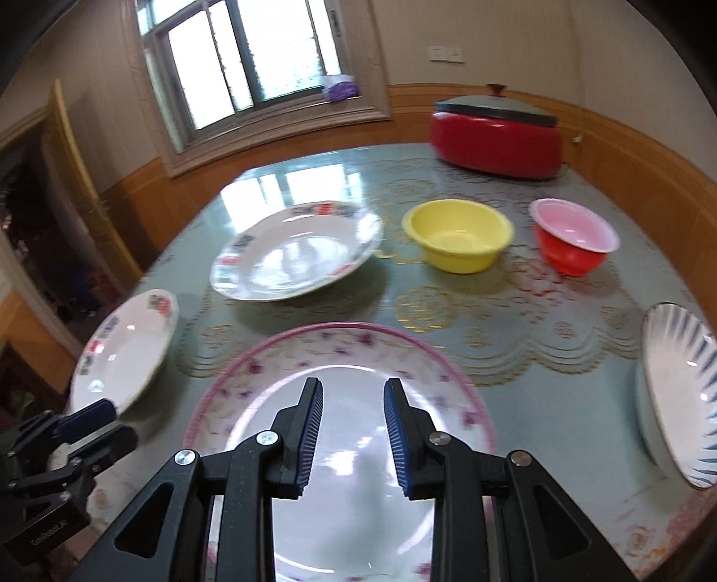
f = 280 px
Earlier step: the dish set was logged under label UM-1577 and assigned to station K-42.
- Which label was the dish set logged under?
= The dish set was logged under label UM-1577.
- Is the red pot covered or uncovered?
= Covered with a lid
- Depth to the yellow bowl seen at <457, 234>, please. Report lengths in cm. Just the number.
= 31.3
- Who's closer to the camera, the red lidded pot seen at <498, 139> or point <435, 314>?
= point <435, 314>
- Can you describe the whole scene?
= A table with a patterned cover holds several plates and bowls, along with a red pot. Black gripper parts reach in from the bottom of the view. Behind the table are a window, a doorway and walls with wood paneling along the lower part.
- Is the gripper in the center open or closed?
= The gripper is open.
